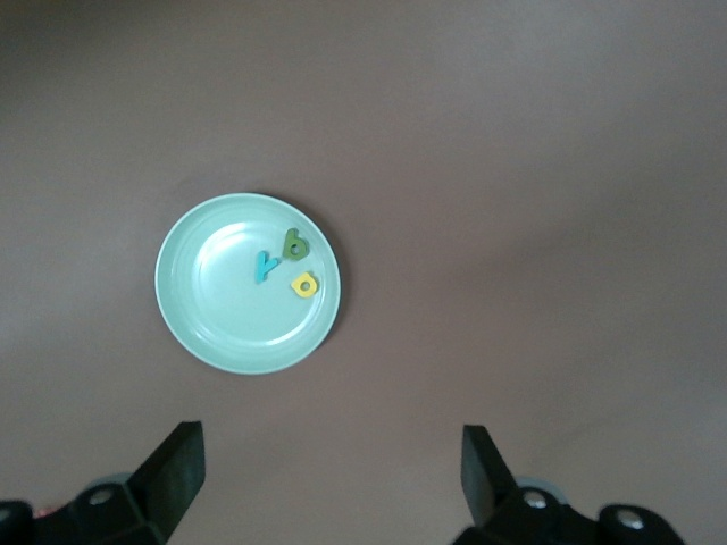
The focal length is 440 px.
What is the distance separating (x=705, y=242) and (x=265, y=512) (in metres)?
0.61

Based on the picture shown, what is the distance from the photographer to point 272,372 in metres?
0.52

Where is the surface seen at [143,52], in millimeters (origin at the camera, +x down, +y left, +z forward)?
(-226, 227, 445)

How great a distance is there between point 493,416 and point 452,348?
0.10 meters

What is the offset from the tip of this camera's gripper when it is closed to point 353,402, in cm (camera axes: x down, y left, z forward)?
(9.3, 0.4, 36.0)

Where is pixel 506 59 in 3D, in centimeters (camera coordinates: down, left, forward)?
(-22.0, -14.3, 44.6)

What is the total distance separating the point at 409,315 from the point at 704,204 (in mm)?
344

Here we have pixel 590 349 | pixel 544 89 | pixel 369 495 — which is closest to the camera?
pixel 544 89

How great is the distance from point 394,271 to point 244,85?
0.25 meters

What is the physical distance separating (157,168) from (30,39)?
173 millimetres

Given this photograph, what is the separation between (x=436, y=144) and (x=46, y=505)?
651 millimetres

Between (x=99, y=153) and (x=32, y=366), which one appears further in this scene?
(x=32, y=366)

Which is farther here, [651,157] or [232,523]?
[232,523]

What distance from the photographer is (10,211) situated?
18.79 inches

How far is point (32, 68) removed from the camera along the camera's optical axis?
44.8 centimetres

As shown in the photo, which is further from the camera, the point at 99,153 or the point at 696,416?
the point at 696,416

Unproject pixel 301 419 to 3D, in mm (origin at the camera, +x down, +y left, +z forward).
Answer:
(175, 78, 529)

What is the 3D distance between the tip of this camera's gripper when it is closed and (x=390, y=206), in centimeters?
34.2

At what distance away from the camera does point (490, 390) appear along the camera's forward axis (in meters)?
0.52

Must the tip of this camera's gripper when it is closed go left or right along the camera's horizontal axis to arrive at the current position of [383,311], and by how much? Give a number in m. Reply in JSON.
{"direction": "right", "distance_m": 0.030}

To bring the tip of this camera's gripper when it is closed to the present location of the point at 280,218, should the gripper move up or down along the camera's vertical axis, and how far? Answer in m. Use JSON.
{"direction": "up", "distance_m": 0.119}

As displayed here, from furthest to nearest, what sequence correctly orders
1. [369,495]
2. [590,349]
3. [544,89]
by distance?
1. [369,495]
2. [590,349]
3. [544,89]

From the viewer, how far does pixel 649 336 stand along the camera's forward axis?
1.658 feet

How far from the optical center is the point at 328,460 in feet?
1.77

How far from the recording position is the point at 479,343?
50.8 cm

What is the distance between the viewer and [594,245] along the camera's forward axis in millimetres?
484

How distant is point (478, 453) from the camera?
0.415ft
